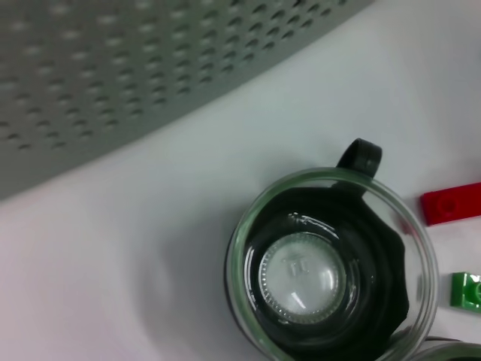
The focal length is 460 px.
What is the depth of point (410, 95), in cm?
23.7
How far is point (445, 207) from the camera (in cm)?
21.3
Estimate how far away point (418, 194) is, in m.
0.224
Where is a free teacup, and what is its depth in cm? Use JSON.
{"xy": [331, 263], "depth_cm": 20.3}
